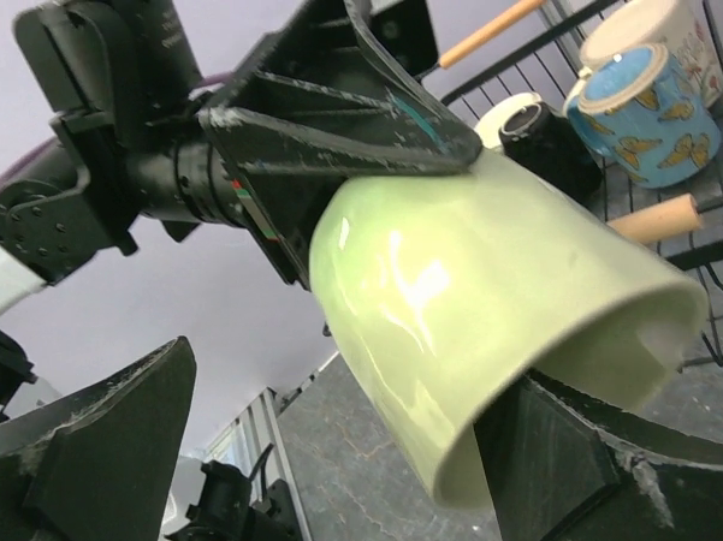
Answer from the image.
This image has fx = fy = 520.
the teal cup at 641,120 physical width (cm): 11.1
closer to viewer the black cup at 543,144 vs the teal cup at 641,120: teal cup
